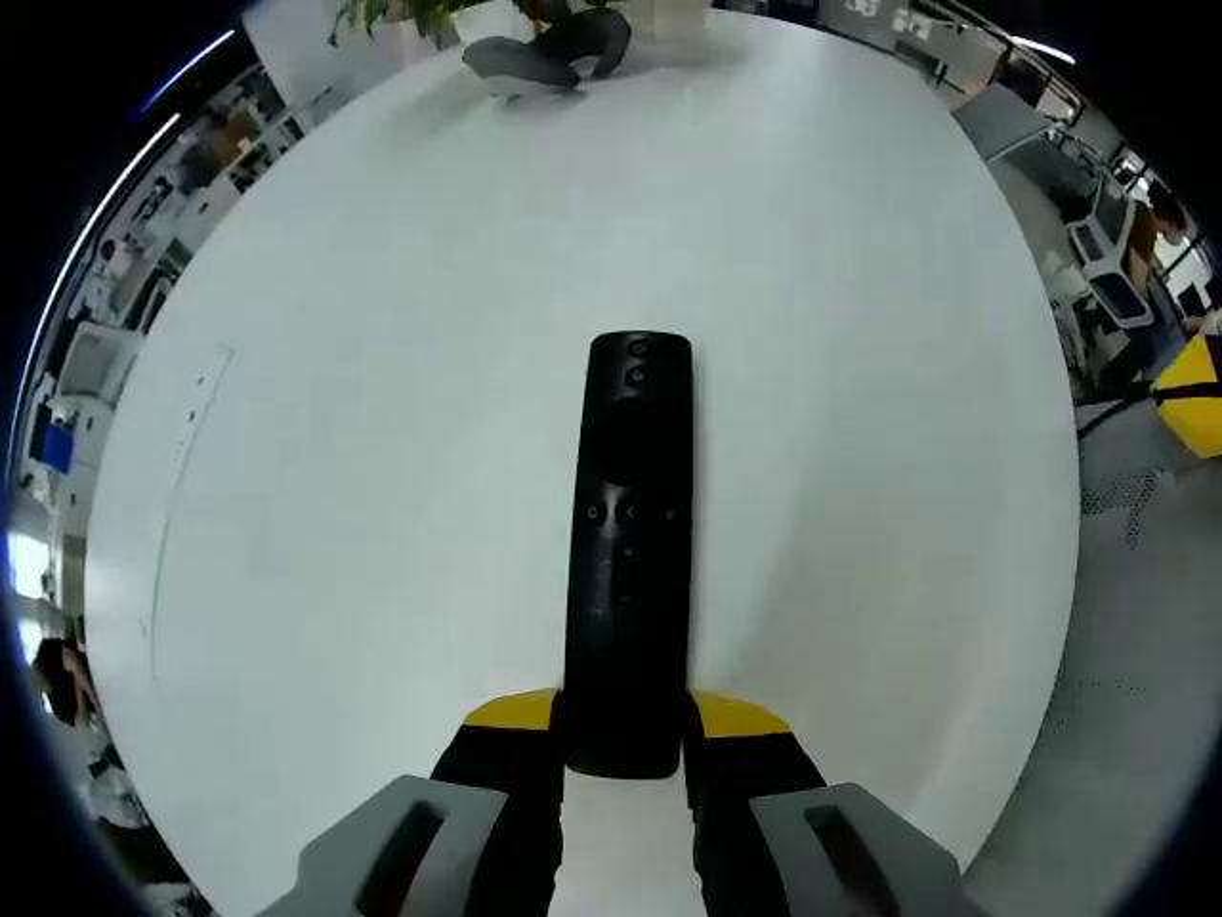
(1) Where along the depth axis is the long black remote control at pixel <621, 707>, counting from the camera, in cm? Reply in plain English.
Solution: The z-distance from the camera to the long black remote control at pixel <621, 707> is 10.3 cm.
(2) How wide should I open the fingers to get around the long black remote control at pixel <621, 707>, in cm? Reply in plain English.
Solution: The real width of the long black remote control at pixel <621, 707> is roughly 3.4 cm.
